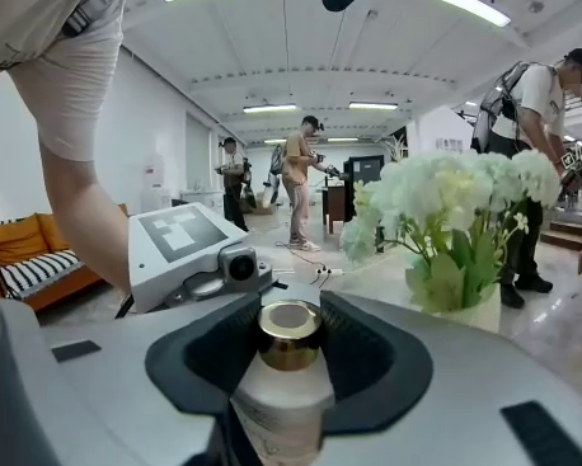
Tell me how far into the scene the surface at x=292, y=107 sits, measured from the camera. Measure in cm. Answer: 364.0 centimetres from the camera.
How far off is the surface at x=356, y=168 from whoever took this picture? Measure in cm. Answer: About 200.1 centimetres from the camera.
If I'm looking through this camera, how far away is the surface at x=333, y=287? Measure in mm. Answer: The surface at x=333, y=287 sits about 1432 millimetres away.
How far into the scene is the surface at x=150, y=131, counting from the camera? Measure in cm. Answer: 236.0 centimetres from the camera.
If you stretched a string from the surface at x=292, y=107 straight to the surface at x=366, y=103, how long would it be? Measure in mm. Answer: 1674 millimetres
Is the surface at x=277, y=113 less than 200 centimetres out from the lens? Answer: No
